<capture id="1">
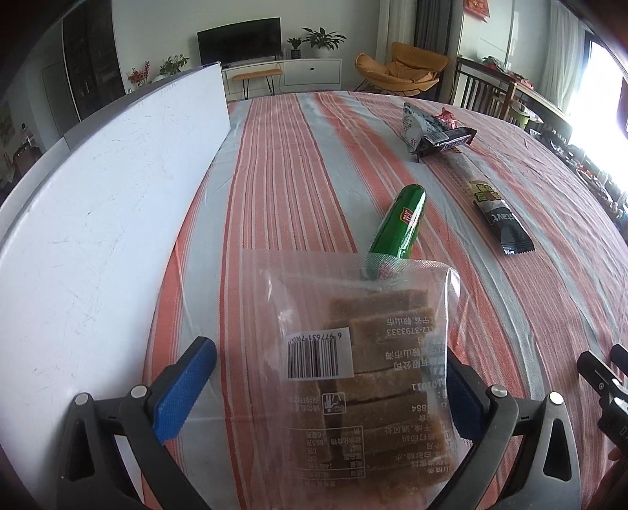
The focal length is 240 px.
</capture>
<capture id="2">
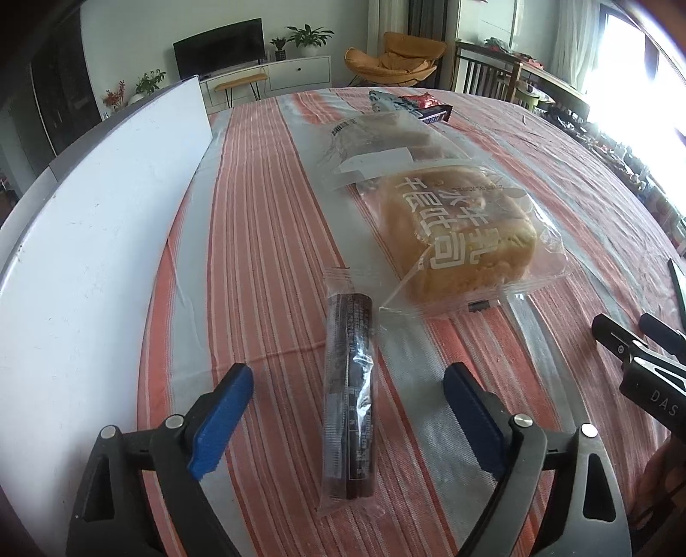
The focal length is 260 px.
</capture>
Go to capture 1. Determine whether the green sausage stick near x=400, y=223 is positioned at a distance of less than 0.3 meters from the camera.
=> Yes.
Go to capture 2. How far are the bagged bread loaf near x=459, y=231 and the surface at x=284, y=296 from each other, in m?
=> 0.093
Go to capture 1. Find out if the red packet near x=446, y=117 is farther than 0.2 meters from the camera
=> Yes.
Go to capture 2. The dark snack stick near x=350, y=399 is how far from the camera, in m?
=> 0.096
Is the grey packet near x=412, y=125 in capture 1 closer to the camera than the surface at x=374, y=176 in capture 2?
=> No.
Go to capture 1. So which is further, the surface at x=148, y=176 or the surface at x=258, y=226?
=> surface at x=258, y=226
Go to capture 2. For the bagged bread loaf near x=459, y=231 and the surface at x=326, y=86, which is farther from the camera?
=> surface at x=326, y=86
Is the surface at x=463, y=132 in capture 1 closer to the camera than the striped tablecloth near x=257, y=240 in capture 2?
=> No.
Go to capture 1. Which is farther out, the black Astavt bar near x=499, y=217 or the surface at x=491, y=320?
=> black Astavt bar near x=499, y=217
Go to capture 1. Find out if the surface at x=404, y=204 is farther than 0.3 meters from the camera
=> No.
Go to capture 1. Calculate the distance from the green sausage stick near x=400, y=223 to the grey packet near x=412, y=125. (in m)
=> 0.160
